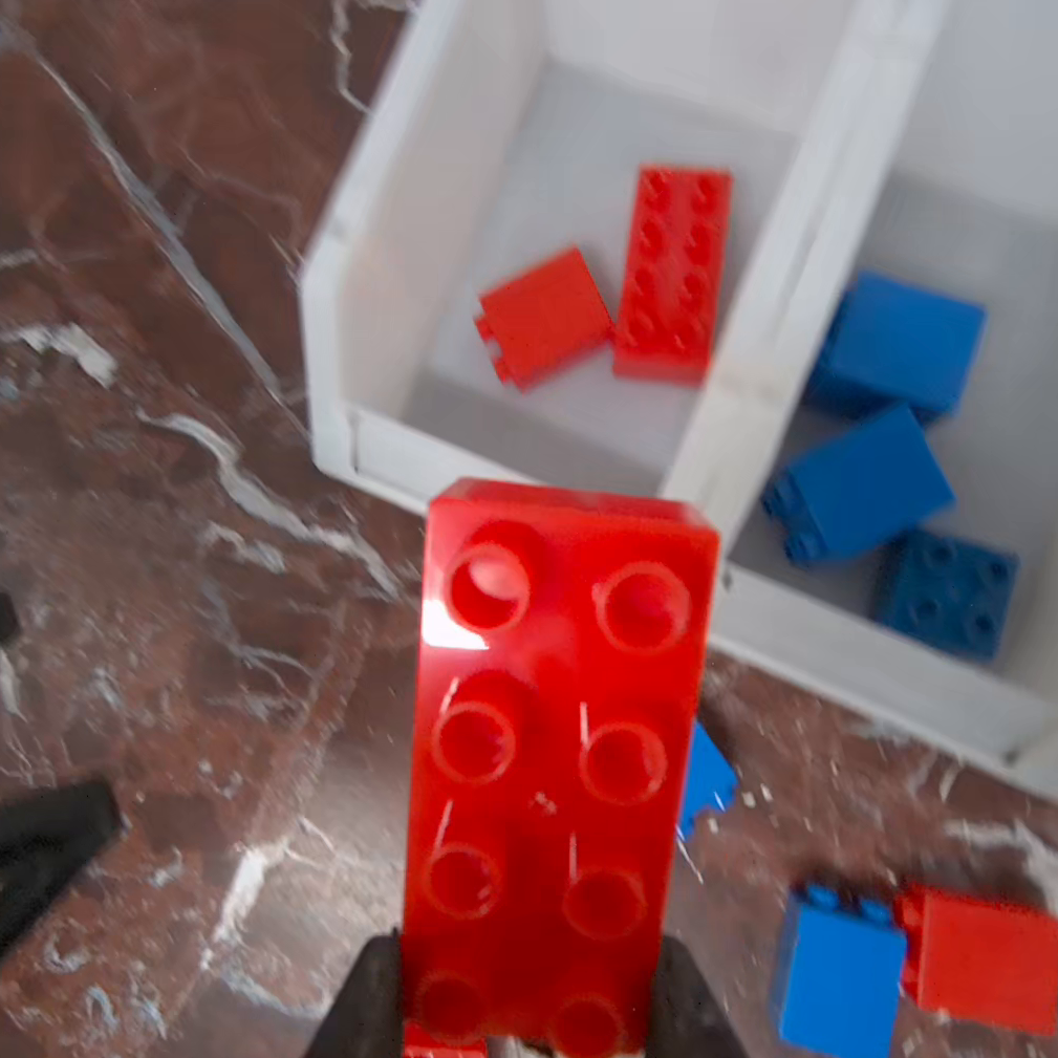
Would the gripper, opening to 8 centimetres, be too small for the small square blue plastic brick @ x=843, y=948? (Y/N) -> N.
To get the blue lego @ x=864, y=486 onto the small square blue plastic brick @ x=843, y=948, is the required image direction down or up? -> down
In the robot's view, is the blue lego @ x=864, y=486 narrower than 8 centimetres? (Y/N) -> Y.
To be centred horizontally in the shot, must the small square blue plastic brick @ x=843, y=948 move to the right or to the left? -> left
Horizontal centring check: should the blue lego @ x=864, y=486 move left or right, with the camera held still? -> left
